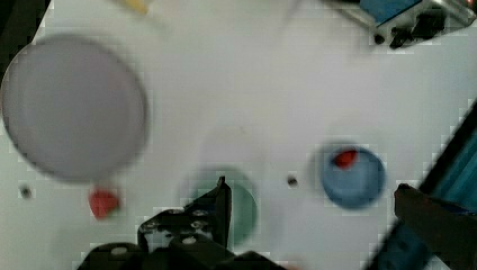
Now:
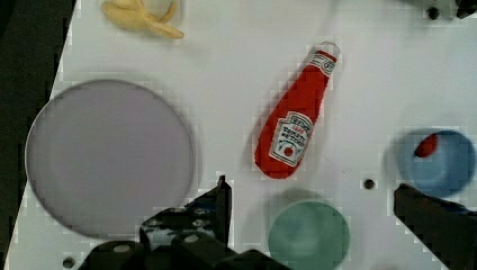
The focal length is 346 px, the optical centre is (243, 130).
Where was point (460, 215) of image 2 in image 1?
on the gripper
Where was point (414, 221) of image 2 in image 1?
on the gripper
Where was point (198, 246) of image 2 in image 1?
on the gripper
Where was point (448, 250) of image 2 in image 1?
on the gripper
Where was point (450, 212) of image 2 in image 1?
on the gripper
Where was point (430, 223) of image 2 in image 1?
on the gripper
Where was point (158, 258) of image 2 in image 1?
on the gripper
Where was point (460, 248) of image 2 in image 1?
on the gripper
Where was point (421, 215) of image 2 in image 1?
on the gripper
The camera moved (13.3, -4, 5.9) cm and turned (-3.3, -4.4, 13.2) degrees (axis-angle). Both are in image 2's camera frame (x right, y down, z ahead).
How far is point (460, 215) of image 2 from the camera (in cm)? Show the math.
Same point in image 1: it moves with the camera, so can't triangulate
Depth by eye: about 12.2 cm
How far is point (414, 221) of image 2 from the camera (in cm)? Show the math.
Same point in image 1: it moves with the camera, so can't triangulate
Depth by eye: about 14.8 cm
